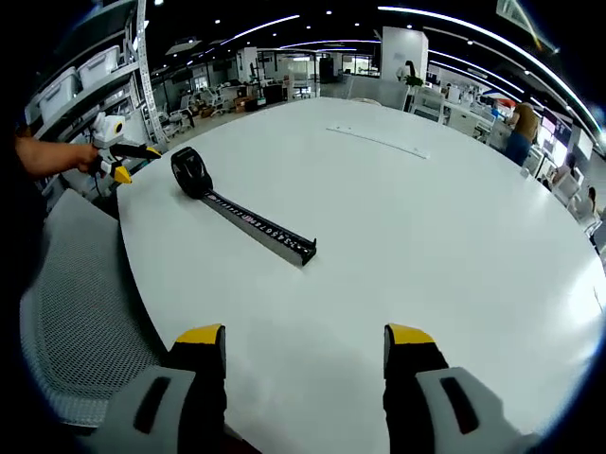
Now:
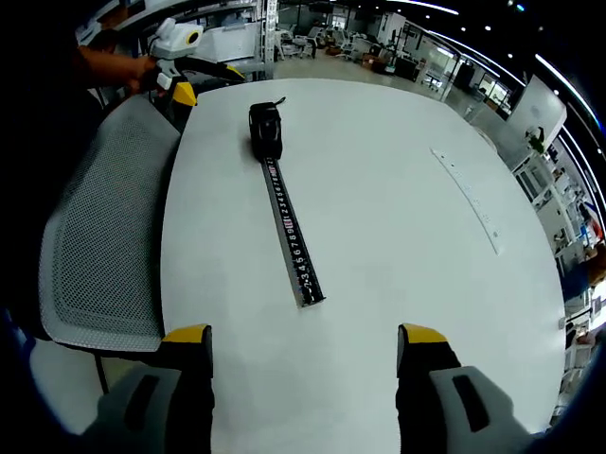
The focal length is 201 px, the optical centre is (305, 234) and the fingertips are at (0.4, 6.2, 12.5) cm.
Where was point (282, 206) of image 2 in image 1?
[236, 211]
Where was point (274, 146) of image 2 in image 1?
[204, 182]
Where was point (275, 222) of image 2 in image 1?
[236, 227]
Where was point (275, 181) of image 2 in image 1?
[218, 201]
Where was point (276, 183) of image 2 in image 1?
[221, 202]
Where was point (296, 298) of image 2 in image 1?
[290, 263]
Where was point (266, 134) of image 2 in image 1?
[194, 171]
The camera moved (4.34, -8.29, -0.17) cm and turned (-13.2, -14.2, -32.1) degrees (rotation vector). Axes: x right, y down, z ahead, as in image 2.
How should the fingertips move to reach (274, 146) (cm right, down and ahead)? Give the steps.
Match in image 1: (204, 182)
Lens distortion: too large to triangulate
Depth by eye ≈ 29.1 cm
Right of the camera ≈ -5.0 cm
Down from the camera ≈ -13.8 cm
From the fingertips = (right, down, depth) - fingertips = (-5.0, -13.8, 29.1) - (0.4, 6.2, 12.5) = (-5.4, -20.0, 16.6) cm
Between the fingers? no
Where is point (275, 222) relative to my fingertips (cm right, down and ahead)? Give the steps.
Match in image 1: (236, 227)
Lens distortion: small
Without the rotation = (236, 227) rotated by (13.2, 14.2, 32.1) degrees = (311, 160)
Parallax in y = 160 - 222 = -62 px
Pixels from centre = 160 - 234 = -74 px
Depth = (focal length * move down - pixels from centre * move ahead) / parallax = (201 * (-8.29) - (-74) * (-0.17)) / (-62) = (-1666.29 - 12.58) / (-62) = -1678.87 / (-62) = 27.1 cm
Right of the camera ≈ -4.2 cm
Down from the camera ≈ -1.5 cm
From the fingertips = (right, down, depth) - fingertips = (-4.2, -1.5, 27.1) - (0.4, 6.2, 12.5) = (-4.6, -7.7, 14.6) cm
Between the fingers? no
